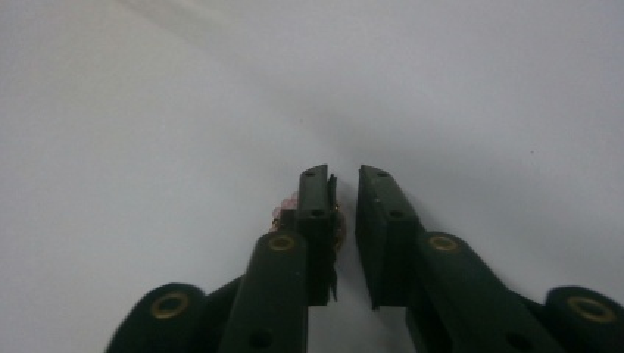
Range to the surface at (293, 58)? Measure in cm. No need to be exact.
Approx. 15 cm
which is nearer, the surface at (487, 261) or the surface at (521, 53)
The surface at (487, 261)
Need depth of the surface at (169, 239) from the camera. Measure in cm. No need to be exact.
Approx. 12 cm
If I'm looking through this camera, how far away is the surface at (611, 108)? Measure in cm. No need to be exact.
Approx. 12 cm
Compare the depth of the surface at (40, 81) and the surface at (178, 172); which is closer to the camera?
The surface at (178, 172)
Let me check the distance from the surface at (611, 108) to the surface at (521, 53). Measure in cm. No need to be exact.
Approx. 4 cm
